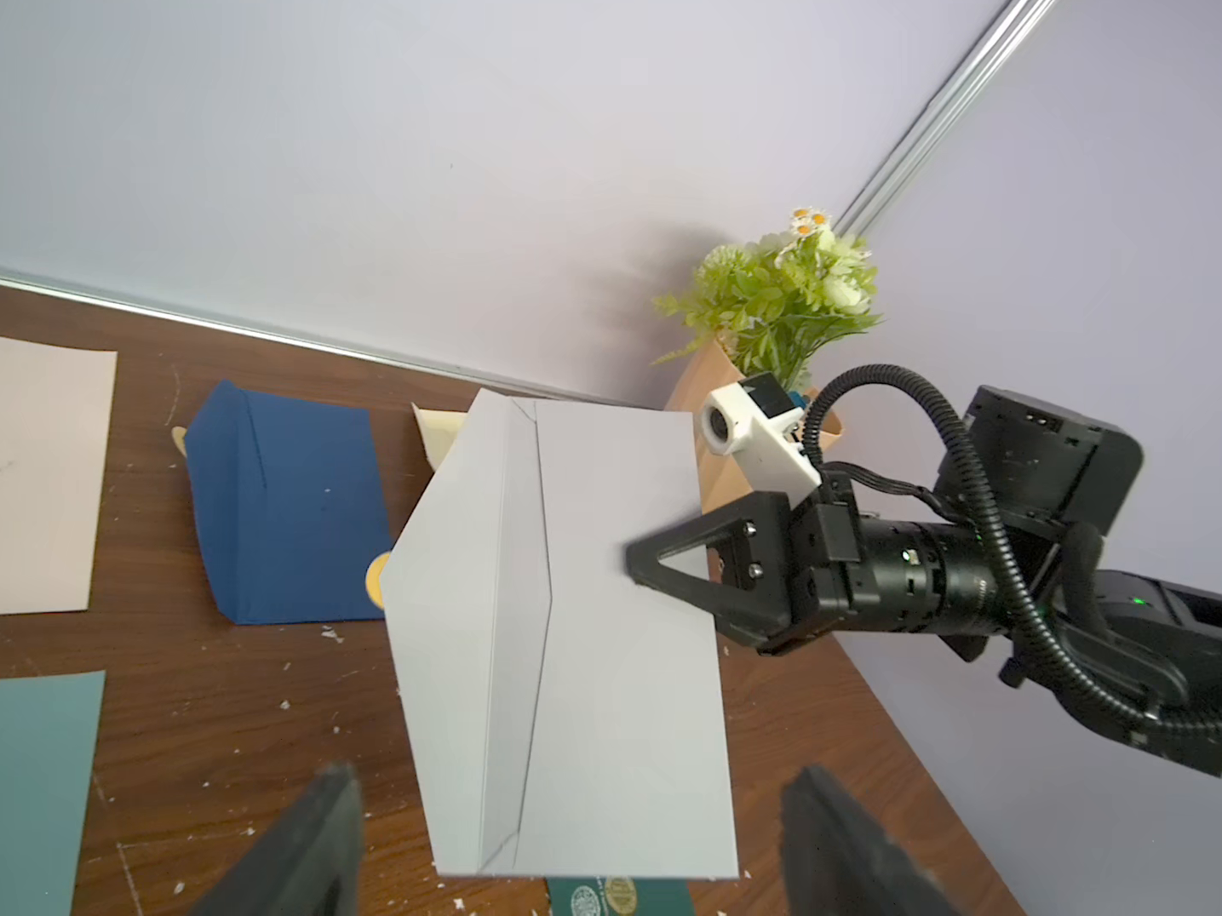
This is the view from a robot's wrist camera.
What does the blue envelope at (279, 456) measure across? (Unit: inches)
5.5
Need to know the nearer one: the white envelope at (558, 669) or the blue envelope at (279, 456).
white envelope
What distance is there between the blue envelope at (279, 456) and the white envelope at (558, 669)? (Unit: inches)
12.5
